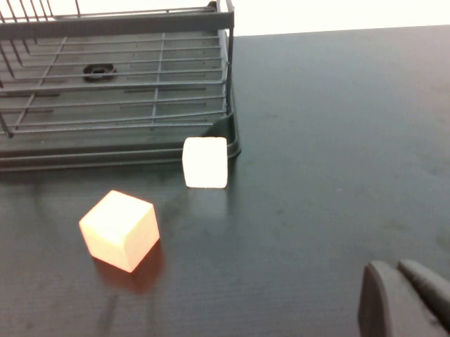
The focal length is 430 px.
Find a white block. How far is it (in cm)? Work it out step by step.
Pixel: (205, 161)
Edges: (204, 137), (204, 187)
Size in the image = 187 - 137 = 50 px
Real size: about 4.6 cm
Depth = focal length * real size / size in the image = 430 * 4.6 / 50 = 39.6 cm
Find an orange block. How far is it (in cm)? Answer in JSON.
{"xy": [118, 229], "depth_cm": 29.7}
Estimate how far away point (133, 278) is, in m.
0.31
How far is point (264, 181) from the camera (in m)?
0.39
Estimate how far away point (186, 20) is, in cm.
33.1
